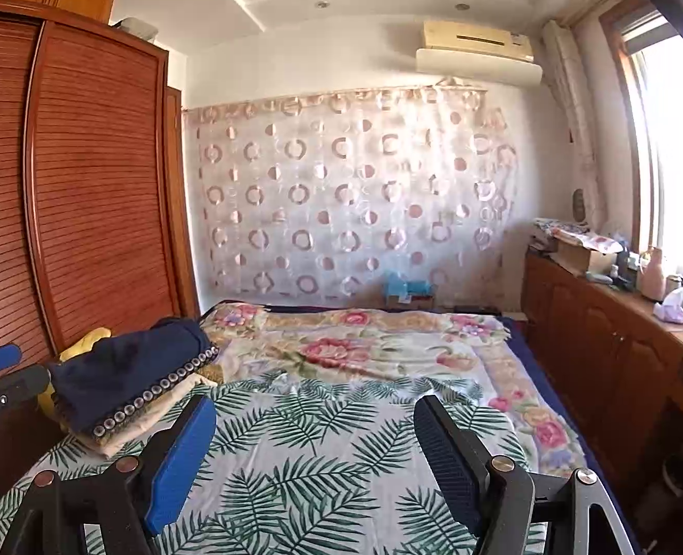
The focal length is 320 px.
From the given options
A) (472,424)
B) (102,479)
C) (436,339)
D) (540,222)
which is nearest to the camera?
(102,479)

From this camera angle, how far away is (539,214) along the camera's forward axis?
186.6cm

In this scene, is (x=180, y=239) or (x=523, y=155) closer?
(x=180, y=239)

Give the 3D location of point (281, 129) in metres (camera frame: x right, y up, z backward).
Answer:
(-0.378, 1.001, -1.977)

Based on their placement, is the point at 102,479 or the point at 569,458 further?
the point at 569,458

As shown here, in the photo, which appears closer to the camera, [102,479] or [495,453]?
[102,479]

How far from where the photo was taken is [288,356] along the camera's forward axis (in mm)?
1139

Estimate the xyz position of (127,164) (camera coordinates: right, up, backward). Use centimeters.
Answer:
(-80.4, 46.7, -98.8)

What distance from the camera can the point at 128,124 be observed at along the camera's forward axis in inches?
37.63

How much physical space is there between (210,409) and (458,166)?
2095mm

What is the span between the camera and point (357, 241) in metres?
2.11

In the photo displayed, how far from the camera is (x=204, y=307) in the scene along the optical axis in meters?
2.35

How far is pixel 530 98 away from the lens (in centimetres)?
167.8

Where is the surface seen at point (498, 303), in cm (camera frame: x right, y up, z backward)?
(109.0, -15.2, -203.4)

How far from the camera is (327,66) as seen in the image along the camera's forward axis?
6.021 feet

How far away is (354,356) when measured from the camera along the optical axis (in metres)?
1.16

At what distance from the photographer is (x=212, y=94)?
1.94 meters

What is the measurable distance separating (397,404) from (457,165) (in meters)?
1.82

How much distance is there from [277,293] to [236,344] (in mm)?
1031

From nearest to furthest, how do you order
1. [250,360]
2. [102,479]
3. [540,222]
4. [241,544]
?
[102,479], [241,544], [250,360], [540,222]

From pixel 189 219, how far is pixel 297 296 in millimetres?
1002

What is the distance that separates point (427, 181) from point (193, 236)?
66.46 inches

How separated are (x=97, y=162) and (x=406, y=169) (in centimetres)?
169.7
